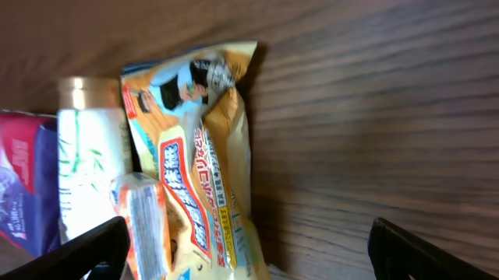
the snack packet at <184, 104> up/down from approach axis (gripper frame) (cm): up by 2.7
the snack packet at <184, 104> left/right from fingers (cm): left by 3.8
end effector advance needed to reach the snack packet at <184, 104> (cm): 7.5
